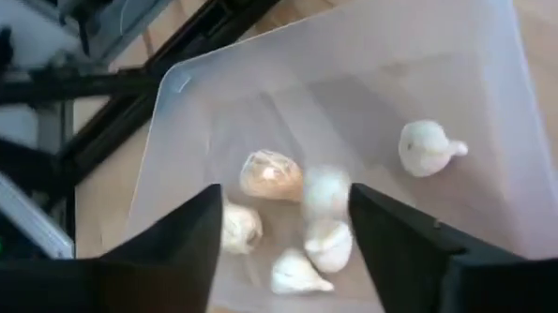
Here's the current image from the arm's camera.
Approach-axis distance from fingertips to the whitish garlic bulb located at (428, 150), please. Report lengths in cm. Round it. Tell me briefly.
Approximately 7cm.

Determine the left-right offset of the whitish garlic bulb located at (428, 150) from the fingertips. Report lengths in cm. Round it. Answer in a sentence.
My estimate is 9cm to the right.

